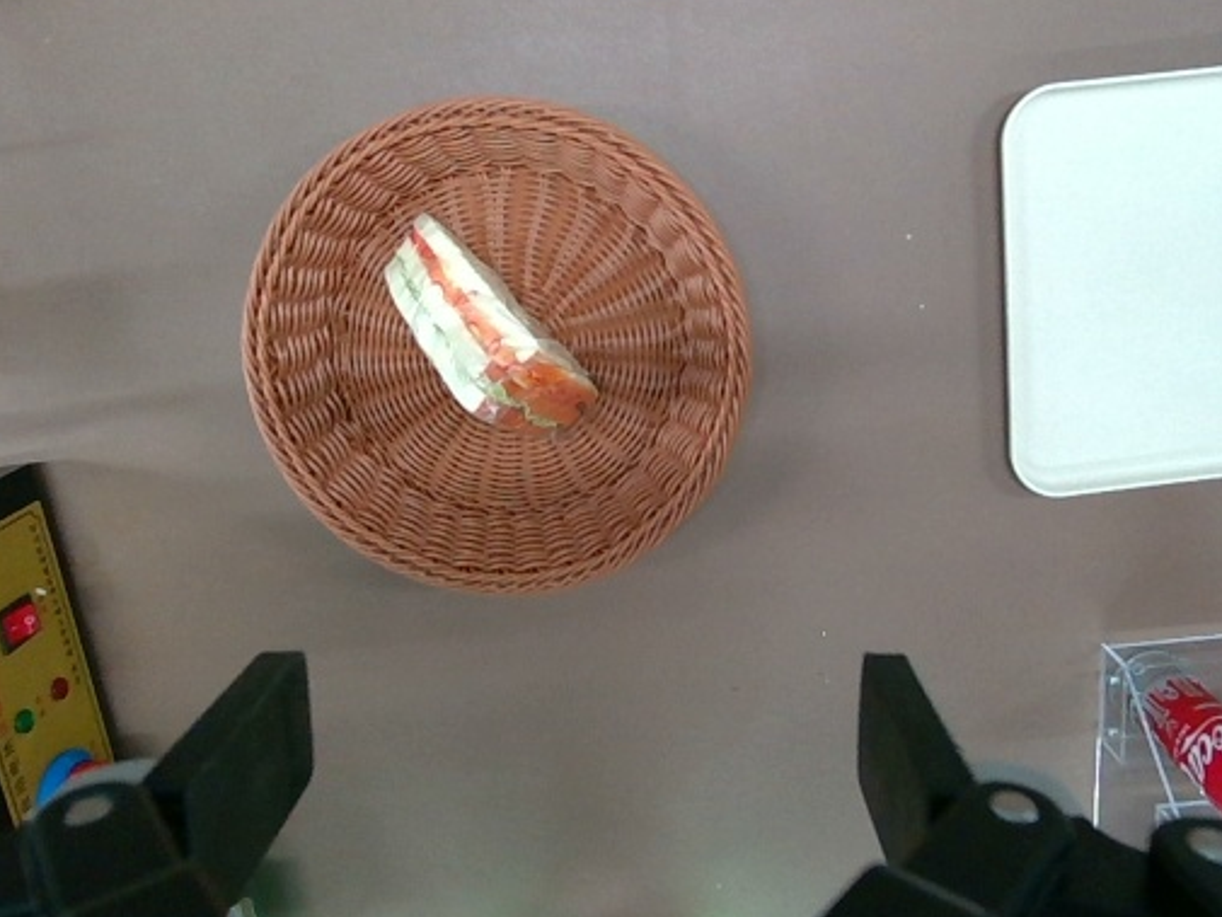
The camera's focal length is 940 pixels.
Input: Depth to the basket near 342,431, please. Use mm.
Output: 588 millimeters
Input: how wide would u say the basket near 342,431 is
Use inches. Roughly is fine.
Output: 12 inches
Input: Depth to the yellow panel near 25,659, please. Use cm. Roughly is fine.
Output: 56 centimeters
